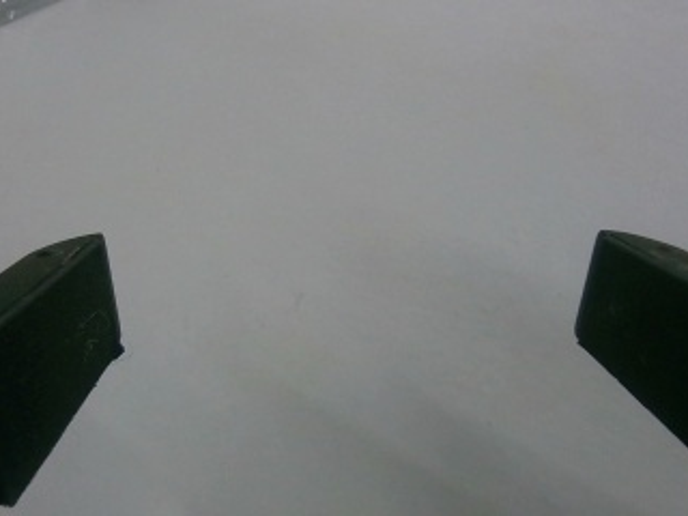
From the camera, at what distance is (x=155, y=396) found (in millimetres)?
138

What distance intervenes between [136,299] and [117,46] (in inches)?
8.70

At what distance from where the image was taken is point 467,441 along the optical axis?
128 millimetres

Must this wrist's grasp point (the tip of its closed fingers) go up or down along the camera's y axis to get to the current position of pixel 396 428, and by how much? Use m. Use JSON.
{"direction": "down", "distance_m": 0.039}

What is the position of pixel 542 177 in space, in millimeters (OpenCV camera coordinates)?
(82, -33, 199)

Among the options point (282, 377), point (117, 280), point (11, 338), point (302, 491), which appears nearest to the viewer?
point (11, 338)

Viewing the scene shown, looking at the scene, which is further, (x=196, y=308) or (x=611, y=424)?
(x=196, y=308)

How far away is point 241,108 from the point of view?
0.243m

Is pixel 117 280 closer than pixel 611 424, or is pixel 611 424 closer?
pixel 611 424

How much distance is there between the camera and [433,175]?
0.202 meters

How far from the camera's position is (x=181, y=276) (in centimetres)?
16.8

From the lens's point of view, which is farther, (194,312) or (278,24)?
(278,24)

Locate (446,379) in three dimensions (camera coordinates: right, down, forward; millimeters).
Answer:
(30, 36, 140)

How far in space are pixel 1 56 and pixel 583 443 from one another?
388 millimetres

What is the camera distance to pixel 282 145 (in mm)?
220

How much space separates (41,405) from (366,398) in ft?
0.294

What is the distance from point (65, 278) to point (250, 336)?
0.085m

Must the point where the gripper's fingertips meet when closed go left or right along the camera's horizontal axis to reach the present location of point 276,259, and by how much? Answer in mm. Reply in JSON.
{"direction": "left", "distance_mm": 27}

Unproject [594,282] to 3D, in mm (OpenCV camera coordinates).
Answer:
(46, 5, 89)

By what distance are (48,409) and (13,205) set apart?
17.4cm

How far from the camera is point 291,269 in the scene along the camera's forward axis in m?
0.169

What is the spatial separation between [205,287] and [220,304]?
10mm

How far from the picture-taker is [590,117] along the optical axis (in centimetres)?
22.6

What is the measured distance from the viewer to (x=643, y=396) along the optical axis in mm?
80

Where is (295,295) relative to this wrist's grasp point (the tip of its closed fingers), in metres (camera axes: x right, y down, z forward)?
(-0.018, 0.004, 0.049)

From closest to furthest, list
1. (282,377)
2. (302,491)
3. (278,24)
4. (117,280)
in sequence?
(302,491) → (282,377) → (117,280) → (278,24)

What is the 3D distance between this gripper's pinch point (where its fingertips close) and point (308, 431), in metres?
0.045
